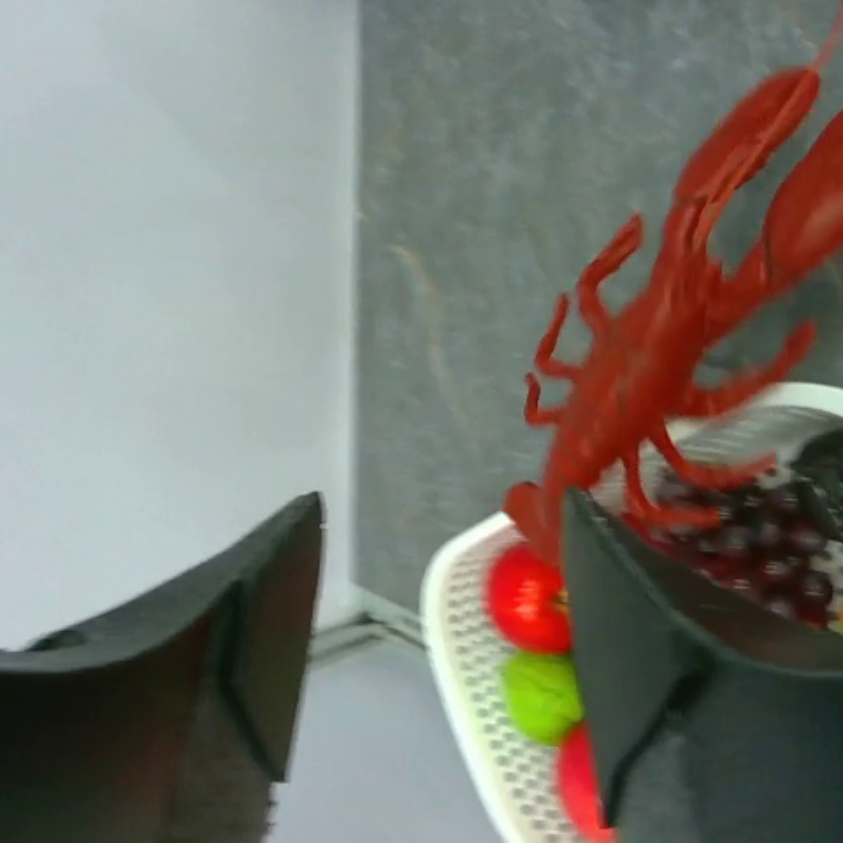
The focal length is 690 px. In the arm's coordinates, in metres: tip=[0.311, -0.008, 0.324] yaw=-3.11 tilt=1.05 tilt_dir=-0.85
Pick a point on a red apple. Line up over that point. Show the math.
Red apple: pixel (527, 601)
Spot straight below the gripper: (831, 416)
Offset right in the image ≈ -0.179 m
Offset up in the image ≈ -0.140 m
Image right, in the arm's axes = (cos(yaw), sin(yaw)) = (cos(-3.11), sin(-3.11)) = (-1.000, -0.032)
Image up, in the arm's axes = (-sin(yaw), cos(yaw)) = (0.032, -1.000)
Move = offset right × image right + offset up × image up = -0.179 × (-1.000, -0.032) + (-0.140) × (0.032, -1.000) = (0.175, 0.146) m
New position = tip + move = (0.311, -0.008) + (0.175, 0.146) = (0.486, 0.138) m
Distance to move = √(0.175² + 0.146²) = 0.228 m
Lined up to begin with (within 0.02 m)? 0.228 ≥ 0.02, so no
